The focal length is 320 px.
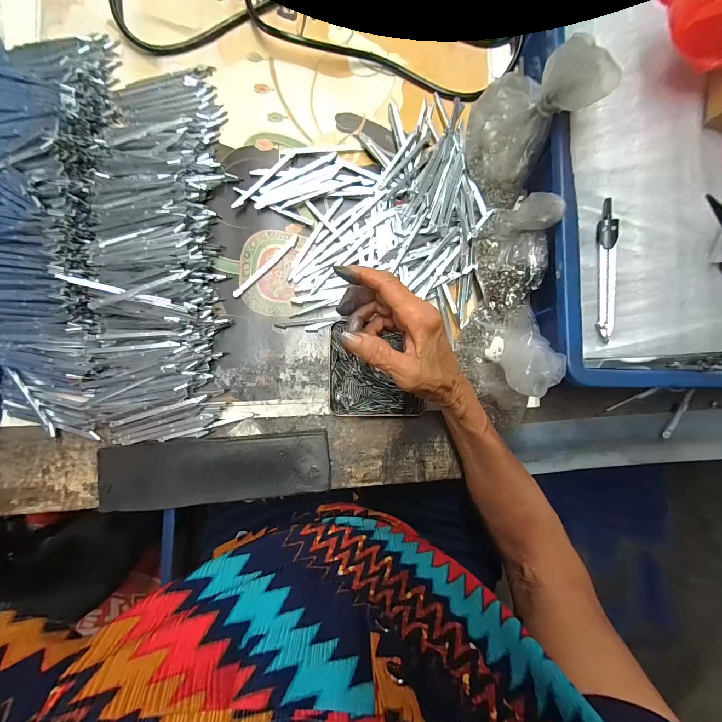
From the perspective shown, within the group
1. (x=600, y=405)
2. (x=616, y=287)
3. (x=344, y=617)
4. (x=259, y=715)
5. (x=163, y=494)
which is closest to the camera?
(x=259, y=715)

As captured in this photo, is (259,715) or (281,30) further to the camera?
(281,30)

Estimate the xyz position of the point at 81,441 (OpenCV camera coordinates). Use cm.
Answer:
(-27.3, 7.9, 31.2)

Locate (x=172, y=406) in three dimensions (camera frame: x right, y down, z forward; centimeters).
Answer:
(-18.1, 4.4, 30.5)

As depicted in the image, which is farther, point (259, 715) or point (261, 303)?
point (261, 303)

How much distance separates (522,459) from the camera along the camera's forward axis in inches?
12.69

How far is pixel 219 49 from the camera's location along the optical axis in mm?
349

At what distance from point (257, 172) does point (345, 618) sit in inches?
16.07

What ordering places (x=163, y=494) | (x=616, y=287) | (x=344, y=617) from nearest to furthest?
(x=344, y=617), (x=616, y=287), (x=163, y=494)

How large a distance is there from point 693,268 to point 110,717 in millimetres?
455

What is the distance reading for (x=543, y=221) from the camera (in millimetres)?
263

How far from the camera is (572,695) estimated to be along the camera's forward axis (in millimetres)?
178

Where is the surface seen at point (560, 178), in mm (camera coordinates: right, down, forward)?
(173, -158, 276)

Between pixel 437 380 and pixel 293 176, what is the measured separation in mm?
267

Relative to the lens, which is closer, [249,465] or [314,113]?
[249,465]

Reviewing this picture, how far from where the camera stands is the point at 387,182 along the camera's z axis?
0.332 m

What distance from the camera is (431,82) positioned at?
1.167ft

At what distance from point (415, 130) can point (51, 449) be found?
1.613ft

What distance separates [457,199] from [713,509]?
58.50 inches

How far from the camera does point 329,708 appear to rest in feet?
0.534

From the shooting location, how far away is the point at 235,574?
0.828 feet

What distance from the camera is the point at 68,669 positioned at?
0.164m

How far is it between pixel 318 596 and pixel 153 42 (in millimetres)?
565
